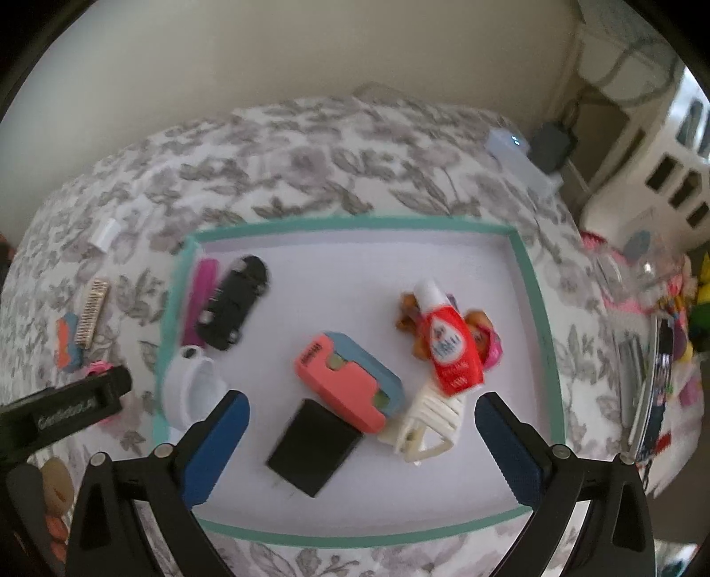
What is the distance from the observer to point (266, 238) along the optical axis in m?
0.22

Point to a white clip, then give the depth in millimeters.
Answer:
(428, 424), 131 millimeters

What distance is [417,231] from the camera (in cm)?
22.2

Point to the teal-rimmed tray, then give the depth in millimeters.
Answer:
[355,222], 213 millimeters

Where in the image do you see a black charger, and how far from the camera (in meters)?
(313, 446), 0.145 meters

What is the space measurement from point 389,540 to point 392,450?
0.07 m

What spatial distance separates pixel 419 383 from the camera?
0.19m

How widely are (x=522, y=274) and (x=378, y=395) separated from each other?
6.43 inches

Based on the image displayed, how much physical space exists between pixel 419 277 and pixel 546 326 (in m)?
0.11

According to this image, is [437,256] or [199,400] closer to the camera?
[199,400]

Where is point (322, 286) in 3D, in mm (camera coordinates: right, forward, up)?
(-30, 216, 21)

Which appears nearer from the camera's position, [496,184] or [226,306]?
[226,306]

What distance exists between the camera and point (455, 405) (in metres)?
0.15

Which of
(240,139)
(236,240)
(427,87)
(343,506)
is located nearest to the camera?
(343,506)

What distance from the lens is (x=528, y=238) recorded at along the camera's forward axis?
0.25 m

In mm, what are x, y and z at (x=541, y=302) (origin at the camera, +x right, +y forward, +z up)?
(147, 187, 8)

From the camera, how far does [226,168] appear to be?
276 millimetres

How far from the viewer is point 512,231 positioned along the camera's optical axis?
21.6 centimetres

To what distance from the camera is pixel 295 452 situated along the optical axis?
0.14m

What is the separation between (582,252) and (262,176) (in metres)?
0.39
